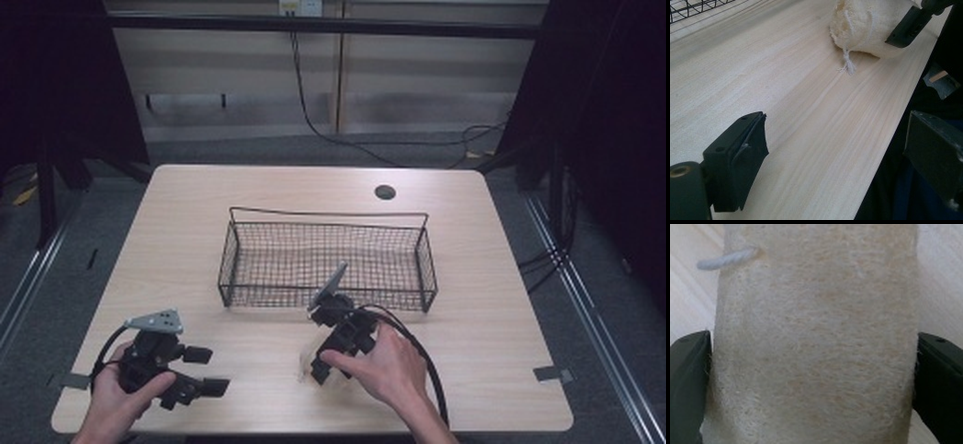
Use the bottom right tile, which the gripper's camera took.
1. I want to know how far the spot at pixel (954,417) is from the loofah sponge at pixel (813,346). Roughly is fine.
~4 cm
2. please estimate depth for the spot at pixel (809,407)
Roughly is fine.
~6 cm
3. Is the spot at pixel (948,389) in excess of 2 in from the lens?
yes
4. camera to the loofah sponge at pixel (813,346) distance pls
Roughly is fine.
~6 cm
